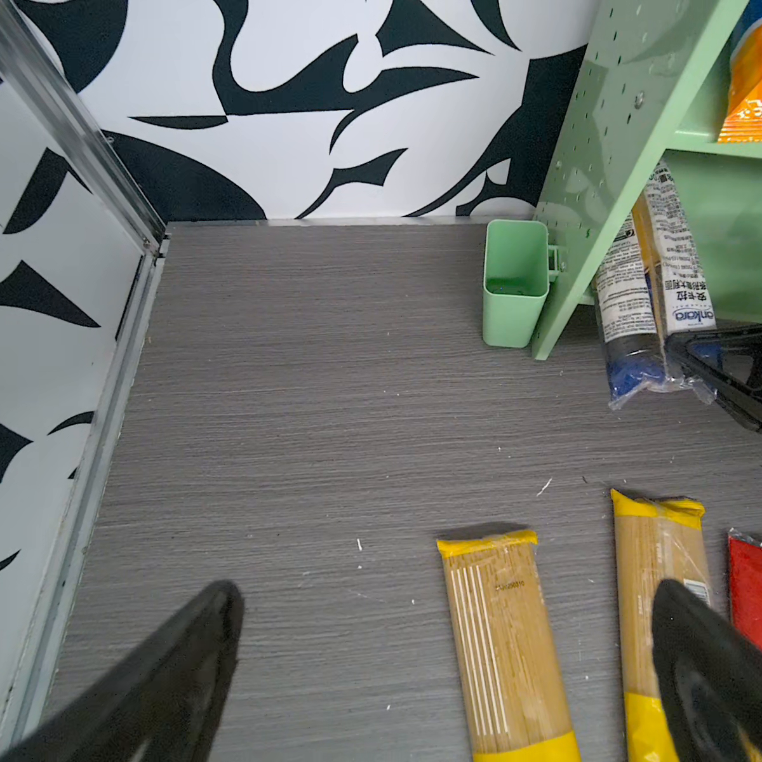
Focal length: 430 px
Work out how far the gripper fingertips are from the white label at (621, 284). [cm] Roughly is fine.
32cm.
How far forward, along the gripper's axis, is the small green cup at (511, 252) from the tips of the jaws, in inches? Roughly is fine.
16in.
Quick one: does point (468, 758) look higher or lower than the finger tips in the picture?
Lower.
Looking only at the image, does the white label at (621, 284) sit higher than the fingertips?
Yes.
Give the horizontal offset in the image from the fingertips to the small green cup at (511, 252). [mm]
Right: 85mm.
